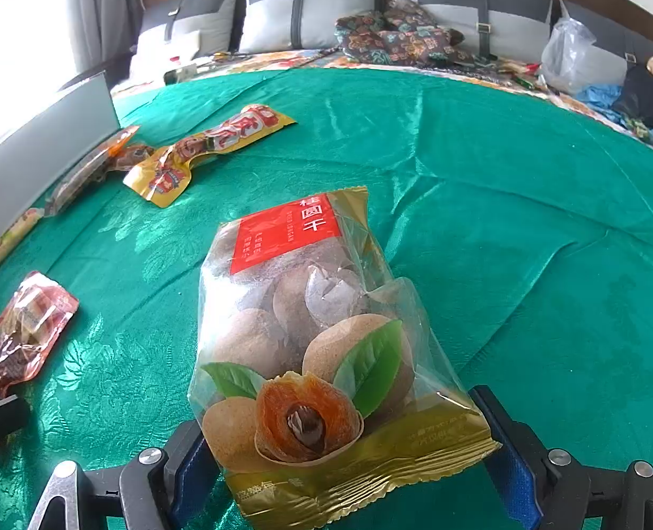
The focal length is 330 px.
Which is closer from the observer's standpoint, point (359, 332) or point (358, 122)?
point (359, 332)

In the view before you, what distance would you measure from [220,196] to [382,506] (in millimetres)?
206

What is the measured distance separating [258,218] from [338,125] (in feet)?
0.696

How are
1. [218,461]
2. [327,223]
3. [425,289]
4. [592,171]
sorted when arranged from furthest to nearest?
[592,171] → [425,289] → [327,223] → [218,461]

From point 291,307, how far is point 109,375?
11.5 centimetres

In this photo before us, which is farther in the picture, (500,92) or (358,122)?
(500,92)

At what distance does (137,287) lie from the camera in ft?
0.537

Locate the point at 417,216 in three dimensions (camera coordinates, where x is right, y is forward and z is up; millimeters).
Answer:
(53, 188, 29)

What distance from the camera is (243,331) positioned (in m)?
0.075

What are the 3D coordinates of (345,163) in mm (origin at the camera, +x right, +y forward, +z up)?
(14, 237, 76)

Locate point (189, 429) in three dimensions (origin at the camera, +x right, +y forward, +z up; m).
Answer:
(-0.041, 0.081, -0.047)

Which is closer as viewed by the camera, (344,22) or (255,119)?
(255,119)

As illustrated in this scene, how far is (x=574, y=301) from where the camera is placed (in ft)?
0.450

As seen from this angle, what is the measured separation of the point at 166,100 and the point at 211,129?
0.314 m

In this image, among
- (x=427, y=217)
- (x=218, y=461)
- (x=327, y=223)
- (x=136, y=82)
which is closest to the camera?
(x=218, y=461)

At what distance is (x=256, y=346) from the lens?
2.83 inches

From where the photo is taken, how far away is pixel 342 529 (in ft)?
0.267

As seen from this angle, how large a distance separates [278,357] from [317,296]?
1.7cm

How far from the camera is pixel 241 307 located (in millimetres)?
81

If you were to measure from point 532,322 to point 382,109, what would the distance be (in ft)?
0.896

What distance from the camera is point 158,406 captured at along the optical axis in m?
0.115

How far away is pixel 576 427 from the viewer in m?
0.093

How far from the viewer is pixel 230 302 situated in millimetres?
84
